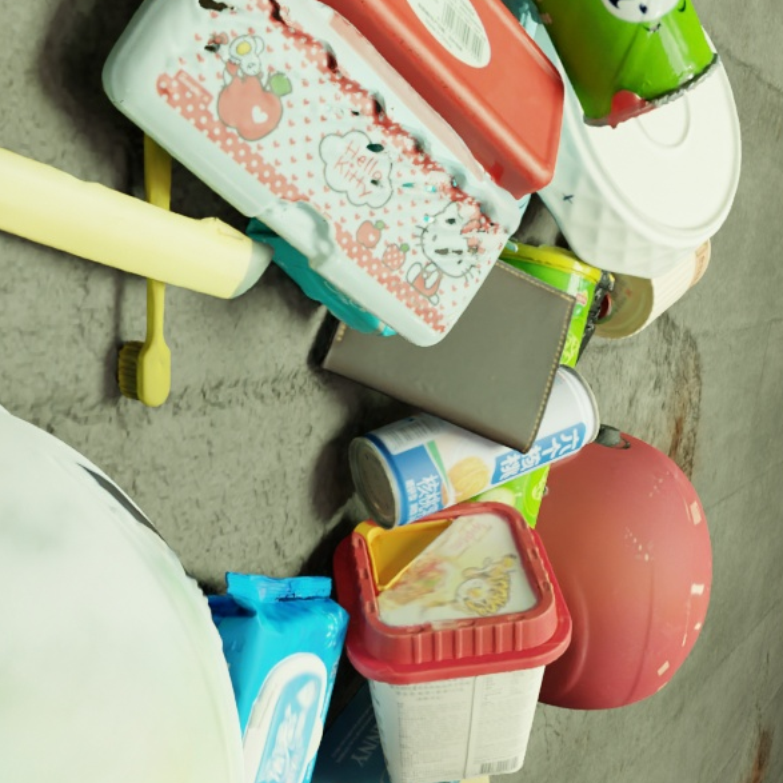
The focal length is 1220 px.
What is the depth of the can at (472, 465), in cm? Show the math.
Opposite edges: (355, 490), (593, 394)
Physical span ≈ 14.2 cm
Span in pixels = √((593 - 355)² + (490 - 394)²) = 257 px
Distance = focal length · physical span / span in pixels = 1220 · 14.2 / 257 = 67.4 cm
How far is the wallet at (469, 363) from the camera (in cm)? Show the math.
Opposite edges: (338, 327), (543, 414)
Physical span ≈ 11.7 cm
Span in pixels = √((543 - 338)² + (414 - 327)²) = 223 px
Distance = focal length · physical span / span in pixels = 1220 · 11.7 / 223 = 64.0 cm
